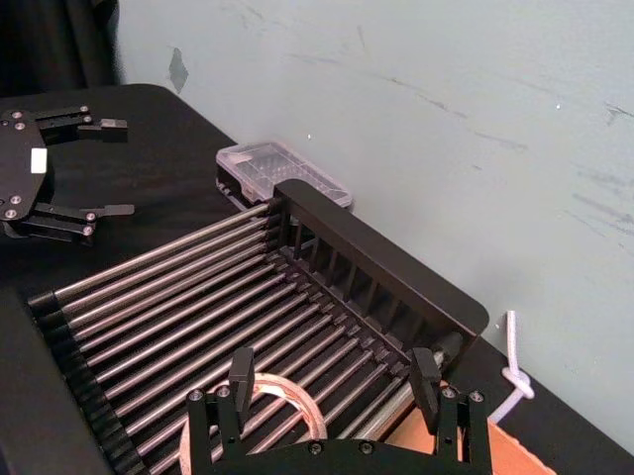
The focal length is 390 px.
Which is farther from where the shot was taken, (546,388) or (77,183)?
(77,183)

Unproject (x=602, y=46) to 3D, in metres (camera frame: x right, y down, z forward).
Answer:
(0.174, -0.121, 0.237)

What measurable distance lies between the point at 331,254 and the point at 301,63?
0.759 ft

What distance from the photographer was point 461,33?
29.8cm

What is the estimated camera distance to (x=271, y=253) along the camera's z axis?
0.398 m

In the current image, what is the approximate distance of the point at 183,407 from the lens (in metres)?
0.280

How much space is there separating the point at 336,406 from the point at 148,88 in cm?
67.7

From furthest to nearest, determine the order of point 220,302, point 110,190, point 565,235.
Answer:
1. point 110,190
2. point 220,302
3. point 565,235

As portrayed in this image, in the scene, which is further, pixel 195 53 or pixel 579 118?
pixel 195 53

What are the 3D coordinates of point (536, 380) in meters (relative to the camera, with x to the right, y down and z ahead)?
(0.191, 0.121, 0.341)

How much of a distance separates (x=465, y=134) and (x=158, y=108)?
53.3 centimetres

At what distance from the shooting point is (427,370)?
0.546 ft

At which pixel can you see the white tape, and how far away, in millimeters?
[298,391], 279 millimeters

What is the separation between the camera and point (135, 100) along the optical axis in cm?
66.7

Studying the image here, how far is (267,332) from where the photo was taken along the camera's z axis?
339mm

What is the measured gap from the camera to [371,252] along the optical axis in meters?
0.308

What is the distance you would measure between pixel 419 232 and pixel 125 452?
1.007 ft

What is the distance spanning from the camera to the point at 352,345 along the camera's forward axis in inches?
12.99
